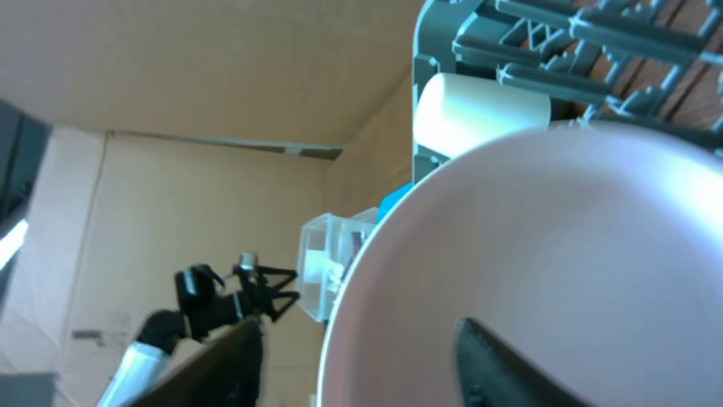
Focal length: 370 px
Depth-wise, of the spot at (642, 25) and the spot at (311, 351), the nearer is the spot at (642, 25).
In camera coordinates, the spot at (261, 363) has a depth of 0.094 meters.
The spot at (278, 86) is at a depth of 0.684 meters.
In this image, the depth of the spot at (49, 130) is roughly 1.022 meters.
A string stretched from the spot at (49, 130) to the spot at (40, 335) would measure 0.553 meters.
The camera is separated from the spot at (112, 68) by 0.639 meters.
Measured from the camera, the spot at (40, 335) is 0.936 meters away.
